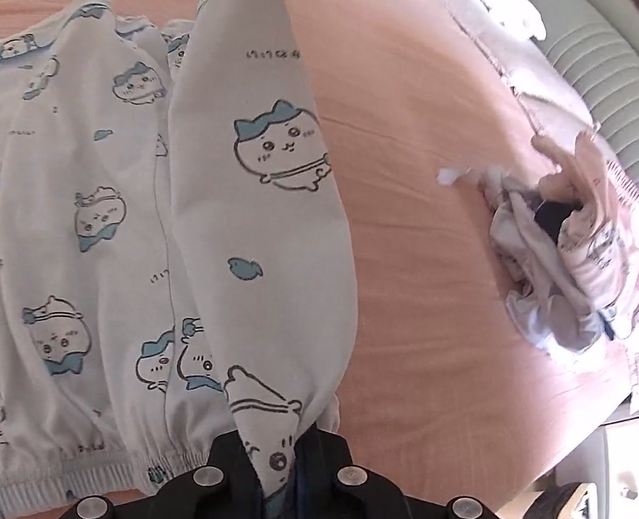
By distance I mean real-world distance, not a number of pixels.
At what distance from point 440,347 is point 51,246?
0.25 metres

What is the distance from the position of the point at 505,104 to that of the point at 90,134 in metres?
0.68

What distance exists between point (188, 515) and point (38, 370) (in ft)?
0.36

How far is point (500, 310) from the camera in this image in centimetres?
31.1

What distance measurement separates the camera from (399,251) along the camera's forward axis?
0.902 feet

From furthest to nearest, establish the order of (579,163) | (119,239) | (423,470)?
1. (579,163)
2. (423,470)
3. (119,239)

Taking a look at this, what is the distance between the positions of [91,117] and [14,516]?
0.713 feet

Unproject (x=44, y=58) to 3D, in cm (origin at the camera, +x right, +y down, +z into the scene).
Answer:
(-18.4, -15.1, 18.4)

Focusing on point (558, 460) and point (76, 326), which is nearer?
point (76, 326)

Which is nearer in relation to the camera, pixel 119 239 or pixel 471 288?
pixel 119 239

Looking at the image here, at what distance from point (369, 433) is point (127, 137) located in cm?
22.2

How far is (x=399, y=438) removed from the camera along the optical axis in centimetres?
20.8

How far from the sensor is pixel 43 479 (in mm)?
104

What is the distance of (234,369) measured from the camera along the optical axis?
9.1 centimetres

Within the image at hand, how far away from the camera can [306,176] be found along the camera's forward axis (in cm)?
10.9

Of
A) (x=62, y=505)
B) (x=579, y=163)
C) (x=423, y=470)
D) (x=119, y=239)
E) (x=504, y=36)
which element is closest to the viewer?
(x=62, y=505)

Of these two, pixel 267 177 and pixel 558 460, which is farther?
pixel 558 460

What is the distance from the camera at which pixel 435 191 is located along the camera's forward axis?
0.34 meters

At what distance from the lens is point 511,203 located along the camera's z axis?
1.148 ft

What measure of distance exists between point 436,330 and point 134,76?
272mm

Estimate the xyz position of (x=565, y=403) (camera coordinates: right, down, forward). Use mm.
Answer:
(270, 142, 319)

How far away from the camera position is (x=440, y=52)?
0.55 meters

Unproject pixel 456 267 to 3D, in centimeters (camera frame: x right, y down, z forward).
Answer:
(11.5, 0.5, 30.2)
